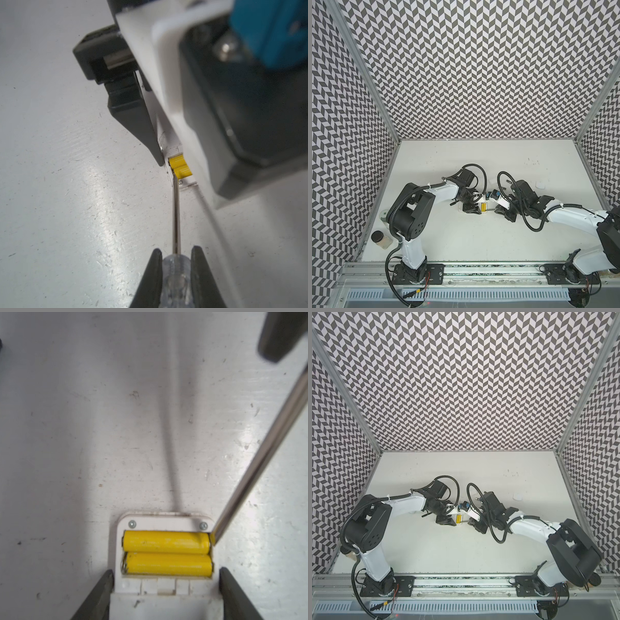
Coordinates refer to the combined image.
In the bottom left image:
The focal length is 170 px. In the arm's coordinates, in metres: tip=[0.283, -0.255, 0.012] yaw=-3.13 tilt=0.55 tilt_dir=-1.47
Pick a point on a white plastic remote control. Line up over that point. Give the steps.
White plastic remote control: at (164, 524)
Spot straight below the gripper: (157, 578)
Offset right in the picture ≈ 0.005 m
Offset up in the picture ≈ 0.029 m
Picture right, in the arm's axes = (cos(yaw), sin(yaw)) = (cos(-3.13), sin(-3.13)) = (-1.000, -0.012)
Picture up, in the arm's axes = (-sin(yaw), cos(yaw)) = (0.012, -1.000)
Move = offset right × picture right + offset up × picture up = 0.005 × (-1.000, -0.012) + 0.029 × (0.012, -1.000) = (-0.005, -0.029) m
Goal = tip + move = (0.283, -0.255) + (-0.005, -0.029) = (0.278, -0.284) m
Length of the move = √((-0.005)² + (-0.029)²) = 0.029 m
Lined up before moving (within 0.02 m)? 0.029 ≥ 0.02, so no
